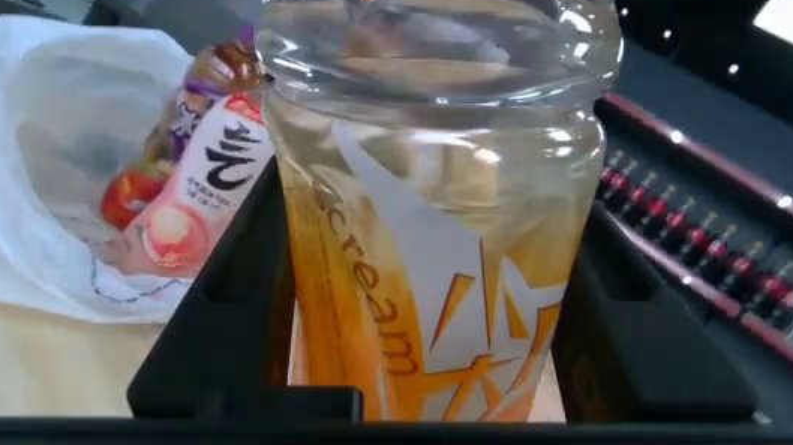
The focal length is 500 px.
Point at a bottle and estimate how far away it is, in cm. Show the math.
Location: (733, 286)
Endpoints: (731, 295), (749, 246)
Apparent size = √((749 − 731)² + (295 − 246)²) = 52 px
Actual size ≈ 18.8 cm
Distance from the camera = focal length × actual size ÷ apparent size = 500 × 18.8 ÷ 52 = 180.8 cm
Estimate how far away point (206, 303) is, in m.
0.079
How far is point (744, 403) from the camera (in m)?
0.065
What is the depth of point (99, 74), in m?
0.468
